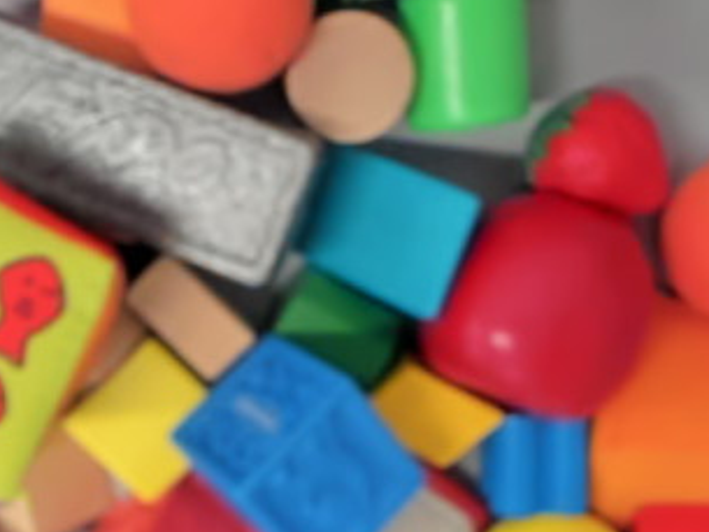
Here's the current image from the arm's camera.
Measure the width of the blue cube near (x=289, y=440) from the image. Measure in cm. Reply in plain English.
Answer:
Measured across, the blue cube near (x=289, y=440) comes to 5.3cm.
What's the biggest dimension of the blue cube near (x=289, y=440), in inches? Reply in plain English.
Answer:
The overall length of the blue cube near (x=289, y=440) works out to 3.0in.
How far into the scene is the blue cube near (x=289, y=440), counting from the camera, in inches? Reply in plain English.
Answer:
The depth of the blue cube near (x=289, y=440) is 14.7in.
